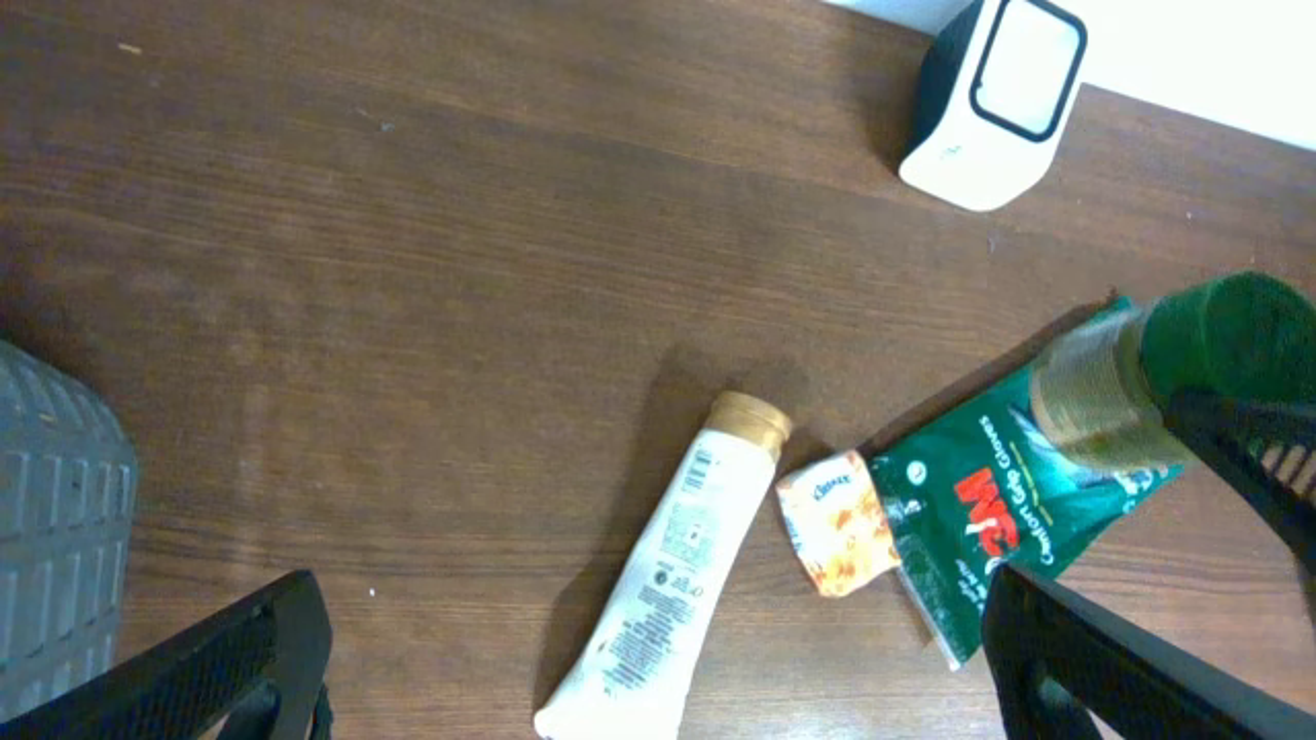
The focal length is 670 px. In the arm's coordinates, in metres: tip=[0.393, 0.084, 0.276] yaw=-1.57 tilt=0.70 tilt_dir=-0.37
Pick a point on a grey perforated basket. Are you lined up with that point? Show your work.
Grey perforated basket: pixel (66, 451)
Going straight down, the gripper lands at: (502, 527)
Offset right in the picture: about -0.154 m
Offset up in the picture: about 0.028 m
Picture right, in the arm's axes = (cos(yaw), sin(yaw)) = (cos(-1.57), sin(-1.57)) = (0.001, -1.000)
Picture up, in the arm's axes = (-sin(yaw), cos(yaw)) = (1.000, 0.001)
Move = offset right * picture right + offset up * picture up = -0.154 * (0.001, -1.000) + 0.028 * (1.000, 0.001) = (0.028, 0.154) m
Goal = tip + move = (0.393, 0.084) + (0.028, 0.154) = (0.421, 0.238) m
Length of the move = sqrt(0.028^2 + 0.154^2) = 0.157 m
Lined up (within 0.02 m)? 0.157 >= 0.02, so no
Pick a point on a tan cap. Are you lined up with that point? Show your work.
Tan cap: pixel (747, 418)
Going straight down, the gripper lands at: (502, 527)
Offset right in the picture: about 0.127 m
Offset up in the picture: about 0.061 m
Picture right, in the arm's axes = (cos(yaw), sin(yaw)) = (cos(-1.57), sin(-1.57)) = (0.001, -1.000)
Picture up, in the arm's axes = (-sin(yaw), cos(yaw)) = (1.000, 0.001)
Move = offset right * picture right + offset up * picture up = 0.127 * (0.001, -1.000) + 0.061 * (1.000, 0.001) = (0.061, -0.127) m
Goal = tip + move = (0.393, 0.084) + (0.061, -0.127) = (0.454, -0.043) m
Length of the move = sqrt(0.061^2 + (-0.127)^2) = 0.141 m
Lined up (within 0.02 m)? 0.141 >= 0.02, so no
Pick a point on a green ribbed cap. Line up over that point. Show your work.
Green ribbed cap: pixel (1230, 329)
Going straight down, the gripper lands at: (502, 527)
Offset right in the picture: about 0.229 m
Offset up in the picture: about 0.076 m
Picture right, in the arm's axes = (cos(yaw), sin(yaw)) = (cos(-1.57), sin(-1.57)) = (0.001, -1.000)
Picture up, in the arm's axes = (-sin(yaw), cos(yaw)) = (1.000, 0.001)
Move = offset right * picture right + offset up * picture up = 0.229 * (0.001, -1.000) + 0.076 * (1.000, 0.001) = (0.076, -0.229) m
Goal = tip + move = (0.393, 0.084) + (0.076, -0.229) = (0.469, -0.145) m
Length of the move = sqrt(0.076^2 + (-0.229)^2) = 0.241 m
Already lined up (within 0.02 m)? 0.241 >= 0.02, so no
